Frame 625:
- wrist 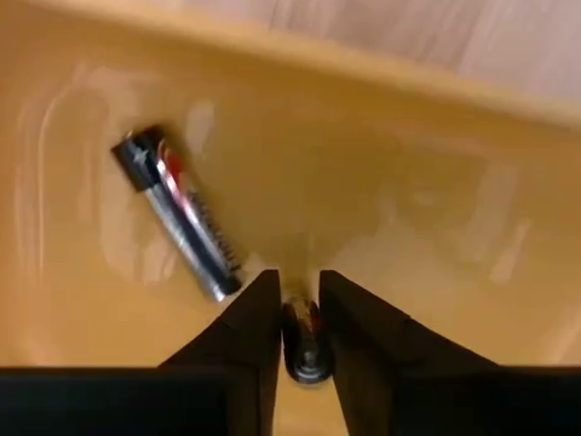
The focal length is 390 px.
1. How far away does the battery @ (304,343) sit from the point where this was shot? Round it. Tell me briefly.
9 centimeters or so.
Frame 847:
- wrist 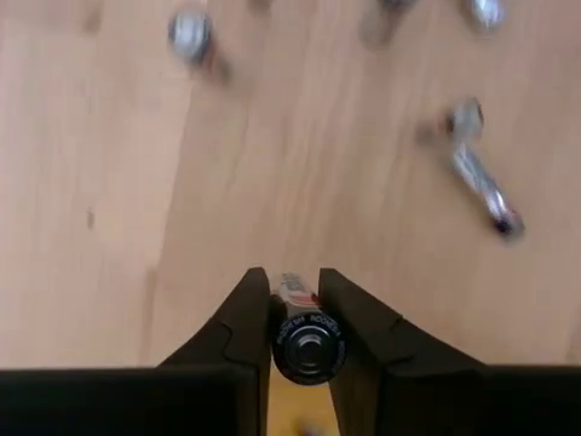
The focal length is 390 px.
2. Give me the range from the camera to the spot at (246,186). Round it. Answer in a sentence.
It's 18 centimeters away.
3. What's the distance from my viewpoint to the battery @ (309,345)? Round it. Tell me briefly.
7 centimeters, roughly.
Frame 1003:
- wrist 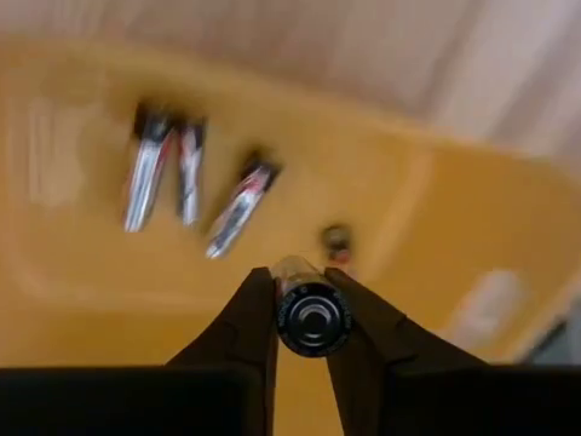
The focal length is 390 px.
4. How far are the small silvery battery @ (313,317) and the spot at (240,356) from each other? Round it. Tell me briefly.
approx 2 centimeters
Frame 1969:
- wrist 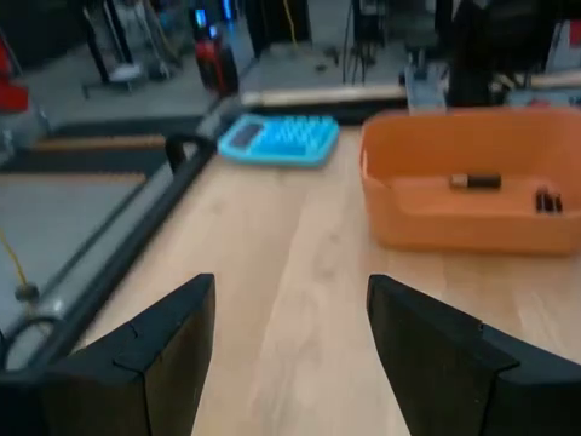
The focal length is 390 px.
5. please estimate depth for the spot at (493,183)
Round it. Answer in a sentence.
Its depth is about 42 centimeters.
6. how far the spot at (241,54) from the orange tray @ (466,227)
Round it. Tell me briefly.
About 405 centimeters, straight-line.
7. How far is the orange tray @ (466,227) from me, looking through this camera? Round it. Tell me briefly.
Approximately 34 centimeters.
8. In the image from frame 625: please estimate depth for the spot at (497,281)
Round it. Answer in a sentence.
The camera is 13 centimeters from the spot at (497,281).
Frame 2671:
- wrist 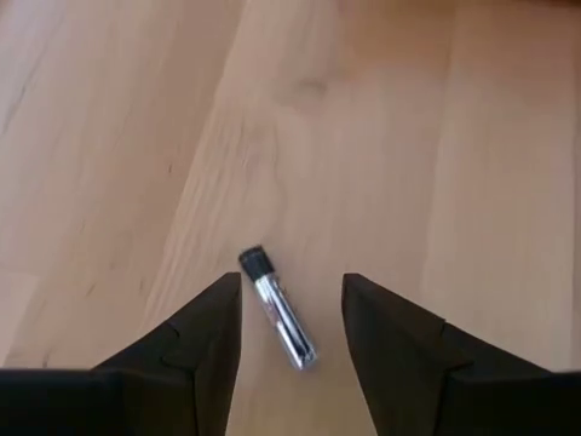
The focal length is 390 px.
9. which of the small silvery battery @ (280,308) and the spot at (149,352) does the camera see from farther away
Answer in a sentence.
I think the small silvery battery @ (280,308).
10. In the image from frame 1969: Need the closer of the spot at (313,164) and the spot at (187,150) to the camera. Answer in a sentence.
Pretty sure it's the spot at (313,164).
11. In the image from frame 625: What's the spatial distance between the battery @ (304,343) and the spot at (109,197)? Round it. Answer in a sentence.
They're about 7 centimeters apart.
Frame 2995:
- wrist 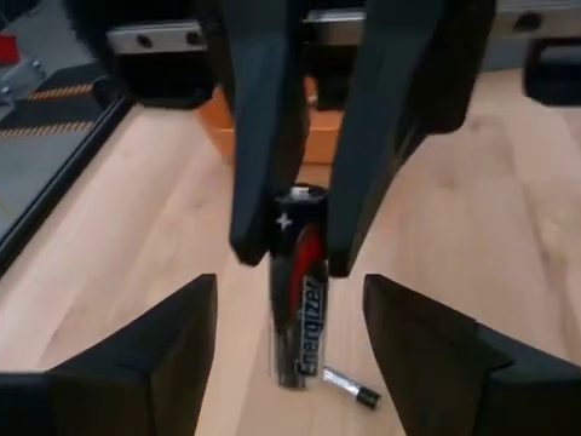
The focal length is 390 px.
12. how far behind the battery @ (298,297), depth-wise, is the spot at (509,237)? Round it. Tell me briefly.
Something like 20 centimeters.
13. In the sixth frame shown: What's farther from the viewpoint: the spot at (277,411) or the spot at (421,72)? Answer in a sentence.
That's the spot at (277,411).
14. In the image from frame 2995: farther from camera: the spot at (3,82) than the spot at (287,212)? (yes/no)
Yes.
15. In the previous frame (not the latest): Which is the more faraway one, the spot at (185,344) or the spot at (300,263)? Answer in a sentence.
The more distant is the spot at (300,263).
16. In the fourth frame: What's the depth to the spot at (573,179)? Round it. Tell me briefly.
38 centimeters, roughly.
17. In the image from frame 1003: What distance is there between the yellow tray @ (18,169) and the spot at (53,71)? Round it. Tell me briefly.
Approximately 4 centimeters.
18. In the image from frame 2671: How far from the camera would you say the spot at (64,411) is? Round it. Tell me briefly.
Roughly 3 centimeters.
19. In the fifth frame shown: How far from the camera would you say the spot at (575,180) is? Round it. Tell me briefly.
Close to 14 centimeters.
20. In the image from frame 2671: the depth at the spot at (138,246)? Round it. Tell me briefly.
Depth: 15 centimeters.
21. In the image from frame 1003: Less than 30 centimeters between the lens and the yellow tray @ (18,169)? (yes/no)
Yes.
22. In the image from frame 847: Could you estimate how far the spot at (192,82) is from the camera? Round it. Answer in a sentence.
The camera is 18 centimeters from the spot at (192,82).
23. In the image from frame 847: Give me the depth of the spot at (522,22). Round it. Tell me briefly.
Approximately 17 centimeters.
